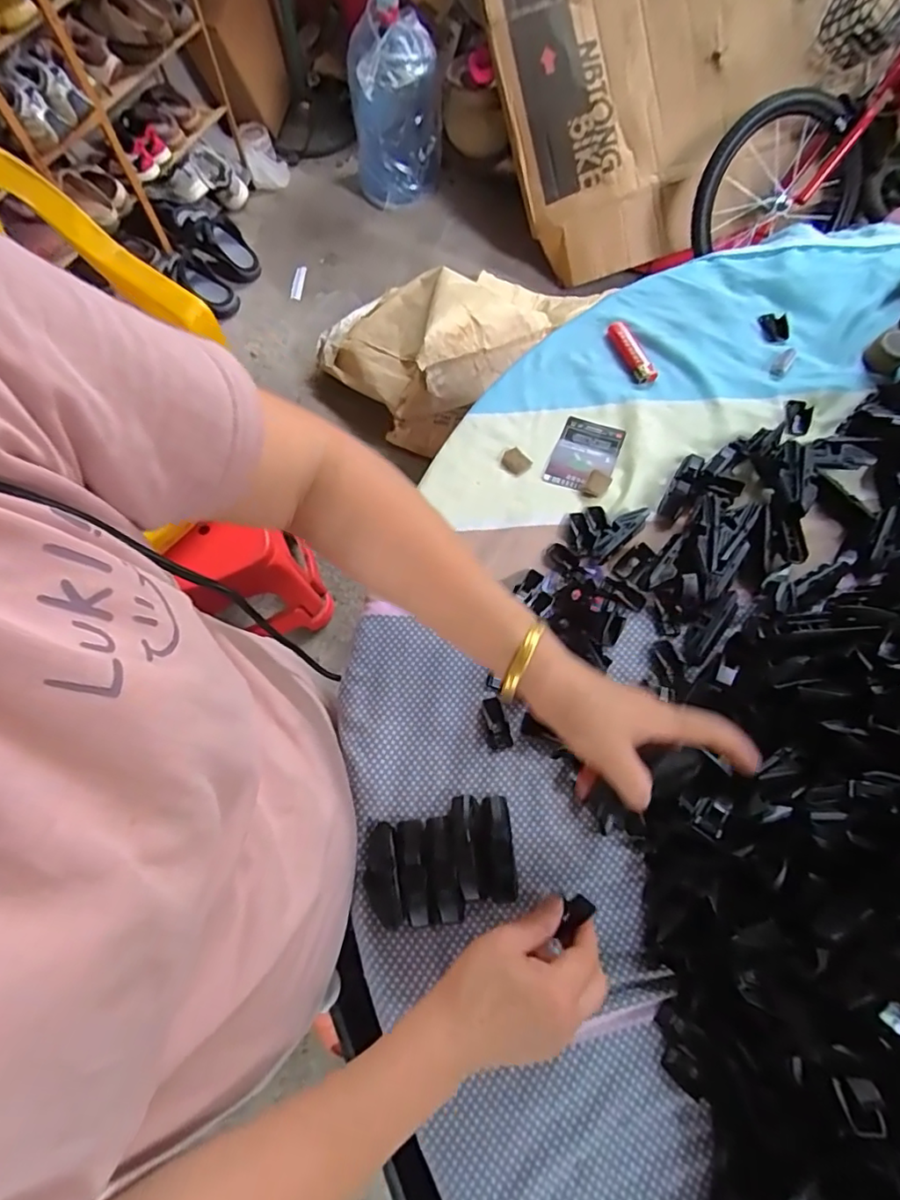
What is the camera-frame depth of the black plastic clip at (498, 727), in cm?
45.8
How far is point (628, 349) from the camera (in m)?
0.591
